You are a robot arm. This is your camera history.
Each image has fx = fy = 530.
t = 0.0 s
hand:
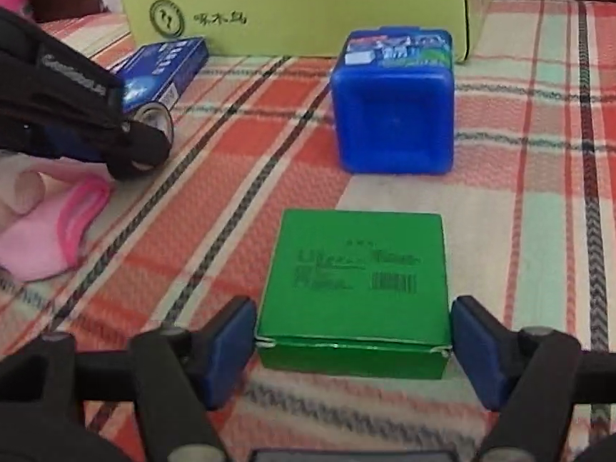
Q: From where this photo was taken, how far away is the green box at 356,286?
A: I'd say 0.137 meters.
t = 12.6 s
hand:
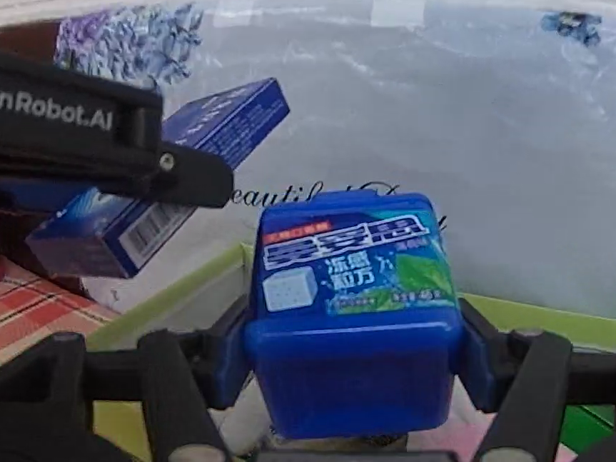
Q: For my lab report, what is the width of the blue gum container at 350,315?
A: 0.047 meters or so.
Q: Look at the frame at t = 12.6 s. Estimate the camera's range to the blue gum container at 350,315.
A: Somewhere near 0.112 meters.
